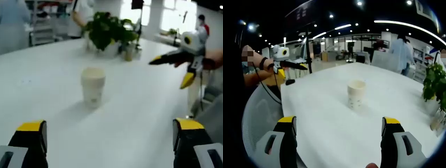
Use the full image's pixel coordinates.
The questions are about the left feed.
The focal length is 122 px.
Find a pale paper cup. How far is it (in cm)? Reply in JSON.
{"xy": [92, 85], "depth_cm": 32.7}
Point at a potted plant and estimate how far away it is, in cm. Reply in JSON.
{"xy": [110, 32], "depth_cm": 72.5}
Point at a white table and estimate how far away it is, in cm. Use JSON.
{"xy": [27, 100], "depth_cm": 34.3}
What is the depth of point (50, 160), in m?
0.184
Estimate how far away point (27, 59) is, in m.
0.680
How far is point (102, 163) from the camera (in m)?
0.202
